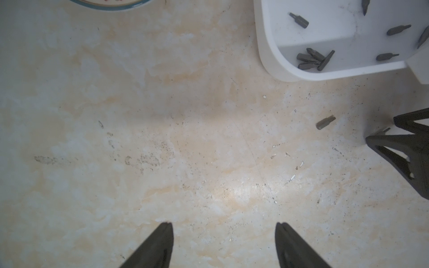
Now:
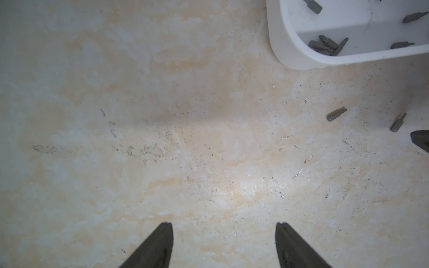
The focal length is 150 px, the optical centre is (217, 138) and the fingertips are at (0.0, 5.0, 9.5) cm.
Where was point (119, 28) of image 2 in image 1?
[116, 44]
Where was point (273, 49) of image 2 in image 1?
[262, 62]
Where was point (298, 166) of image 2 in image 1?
[290, 173]
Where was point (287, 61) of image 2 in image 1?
[275, 74]
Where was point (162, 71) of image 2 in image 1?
[157, 84]
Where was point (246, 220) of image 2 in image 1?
[241, 225]
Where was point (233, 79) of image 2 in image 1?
[225, 91]
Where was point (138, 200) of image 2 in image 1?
[136, 207]
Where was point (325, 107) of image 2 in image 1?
[314, 116]
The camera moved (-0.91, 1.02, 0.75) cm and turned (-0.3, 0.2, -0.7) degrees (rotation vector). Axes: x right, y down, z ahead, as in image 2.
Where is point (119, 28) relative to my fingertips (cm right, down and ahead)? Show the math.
In image 1: (116, 44)
Lens distortion: small
Corrected for the turn = (116, 44) rotated by (0.3, -0.2, 0.7) degrees = (116, 41)
Disparity in y = 41 - 28 = 13 px
Pixels from centre = 41 - 138 = -97 px
Depth = (focal length * move down - pixels from centre * move ahead) / disparity = (150 * 1.02 - (-97) * 0.75) / 13 = (153 - (-72.75)) / 13 = 225.75 / 13 = 17.4 cm
Right of the camera: about -11.3 cm
Down from the camera: about -12.0 cm
Offset = (right, down, depth) - fingertips = (-11.3, -12.0, 17.4) - (0.0, 5.0, 9.5) = (-11.3, -17.0, 7.9) cm
Would the fingertips close on that exact spot? no
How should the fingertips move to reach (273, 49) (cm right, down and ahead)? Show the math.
In image 1: (262, 62)
Lens distortion: small
Corrected for the turn = (262, 62) rotated by (0.3, -0.2, 0.7) degrees = (262, 62)
Disparity in y = 62 - 49 = 13 px
Pixels from centre = 62 - 138 = -76 px
Depth = (focal length * move down - pixels from centre * move ahead) / disparity = (150 * 1.02 - (-76) * 0.75) / 13 = (153 - (-57)) / 13 = 210 / 13 = 16.2 cm
Right of the camera: about 6.1 cm
Down from the camera: about -9.0 cm
Offset = (right, down, depth) - fingertips = (6.1, -9.0, 16.2) - (0.0, 5.0, 9.5) = (6.1, -14.0, 6.7) cm
Would the fingertips close on that exact spot? no
